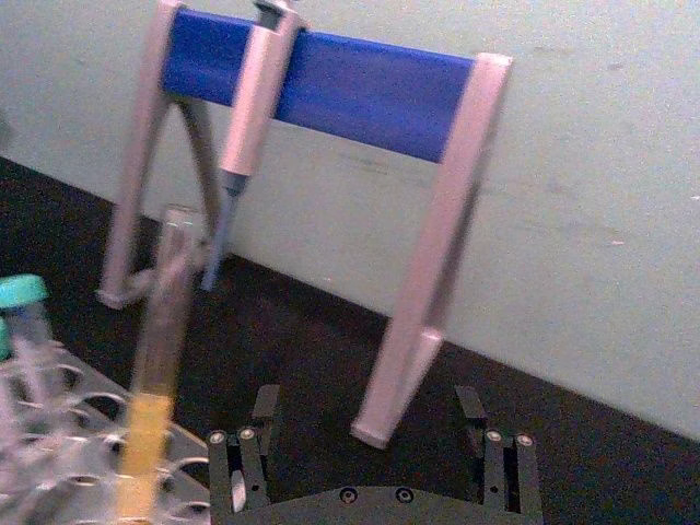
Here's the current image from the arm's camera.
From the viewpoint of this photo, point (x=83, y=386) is 0.236 m away.
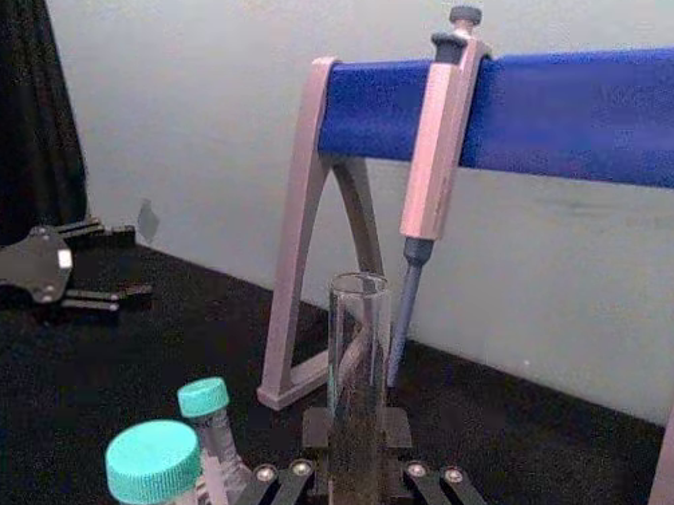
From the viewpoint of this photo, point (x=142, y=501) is 0.187 m away.
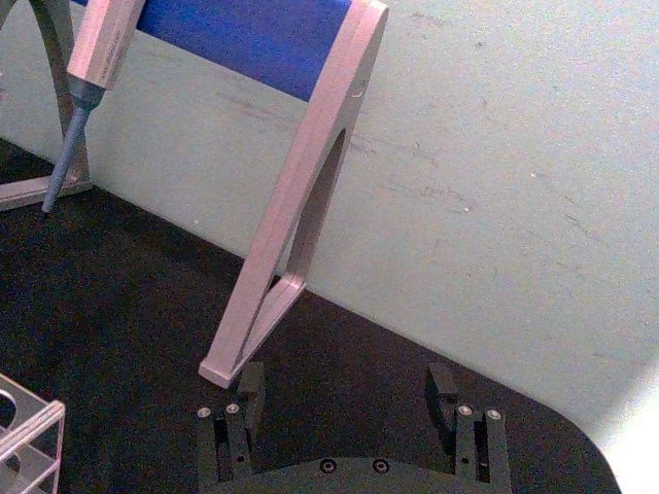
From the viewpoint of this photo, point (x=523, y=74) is 0.334 m away.
